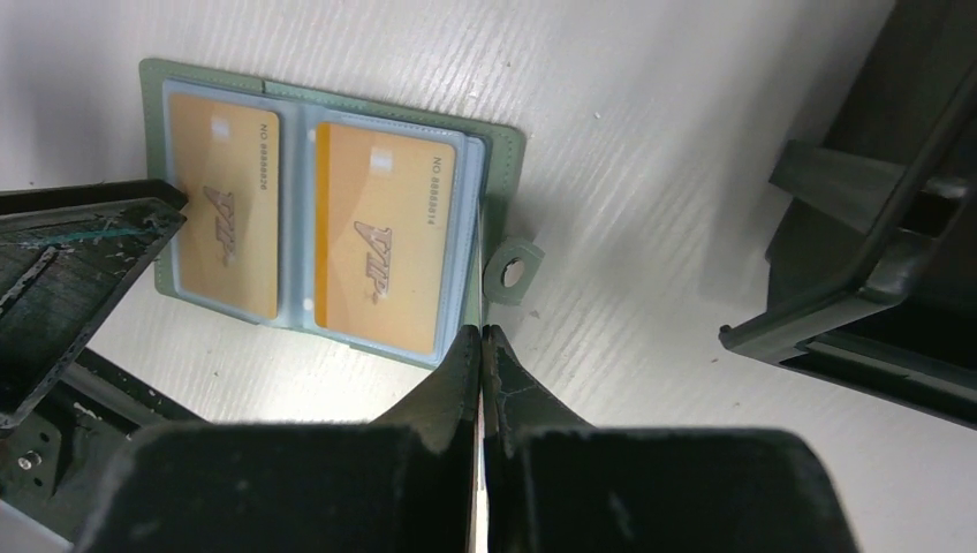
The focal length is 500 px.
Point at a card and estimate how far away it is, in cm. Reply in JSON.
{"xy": [225, 133], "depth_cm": 19.5}
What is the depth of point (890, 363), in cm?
12.7
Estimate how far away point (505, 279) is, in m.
0.191
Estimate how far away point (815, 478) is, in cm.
3.2
